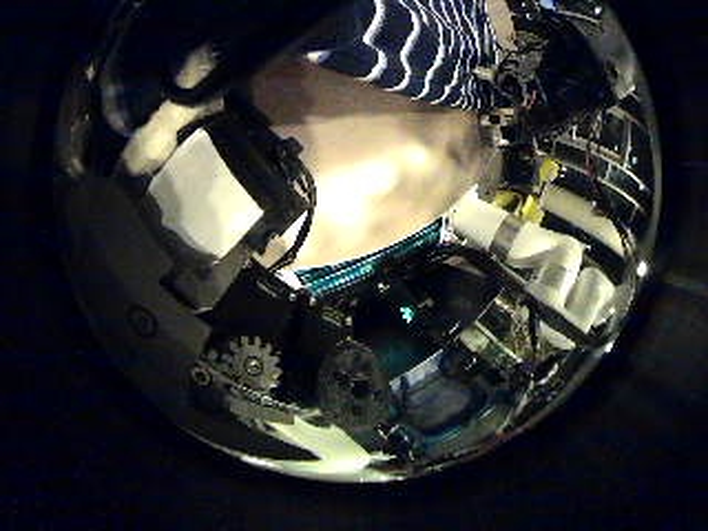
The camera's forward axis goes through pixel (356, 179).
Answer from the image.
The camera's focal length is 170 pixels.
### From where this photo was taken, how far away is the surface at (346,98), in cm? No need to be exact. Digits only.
14

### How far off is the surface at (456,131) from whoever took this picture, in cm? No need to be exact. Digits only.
21

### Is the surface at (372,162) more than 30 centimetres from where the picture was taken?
No.

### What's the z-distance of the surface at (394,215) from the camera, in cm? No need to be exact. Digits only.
21

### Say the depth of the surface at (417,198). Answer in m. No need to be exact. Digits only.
0.21

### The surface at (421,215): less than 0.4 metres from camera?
Yes.

